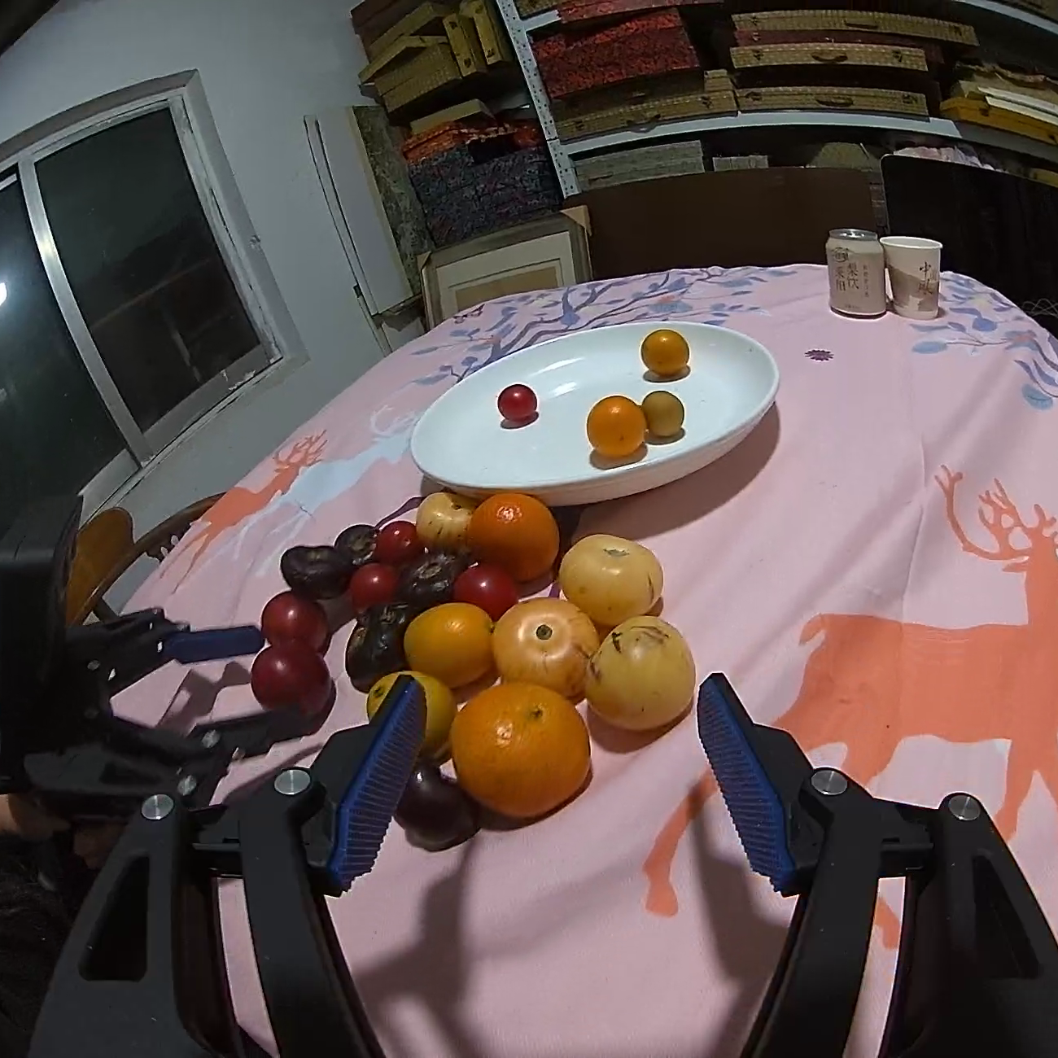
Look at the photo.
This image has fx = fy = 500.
When the pale yellow fruit at x=640, y=684 and the dark wrinkled fruit at x=314, y=570 are slid together sideways, which edge of the dark wrinkled fruit at x=314, y=570 makes contact, left or right? Format: JSON
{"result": "right"}

Because of the dark wrinkled fruit at x=314, y=570, which side of the frame is the safe lane, right or left? Format: JSON
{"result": "right"}

Were the wrist camera rolled upside down about its lens axis, would the pale yellow fruit at x=640, y=684 show up to the left or right of the paper cup at x=911, y=259? Format: JSON
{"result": "right"}

Drag the paper cup at x=911, y=259 horizontally toward the nearest side edge of the frame. Which of its sides is at the back, right or left? Format: JSON
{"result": "left"}

